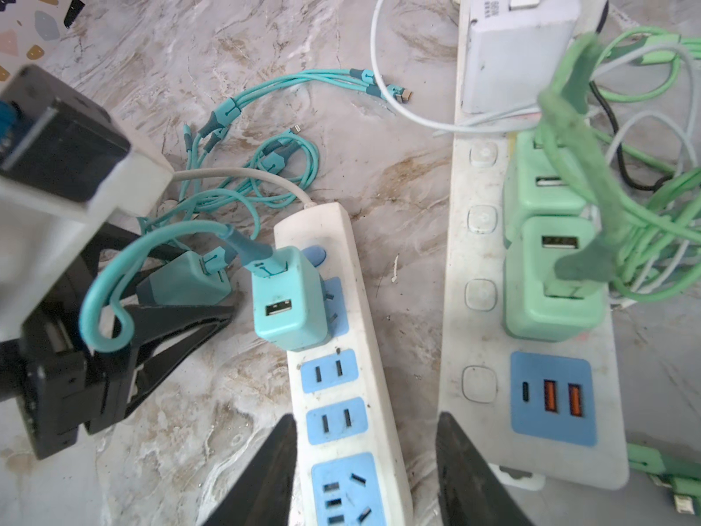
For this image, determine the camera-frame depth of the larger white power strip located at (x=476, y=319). ~15.0 cm.
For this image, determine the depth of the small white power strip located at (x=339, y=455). ~15.3 cm.
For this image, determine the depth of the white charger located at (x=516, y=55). ~14.8 cm.
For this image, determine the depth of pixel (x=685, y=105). ~17.8 cm.
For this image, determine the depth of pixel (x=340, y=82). ~27.0 cm.
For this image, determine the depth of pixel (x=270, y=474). ~7.1 cm.
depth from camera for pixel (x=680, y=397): ~13.7 cm.
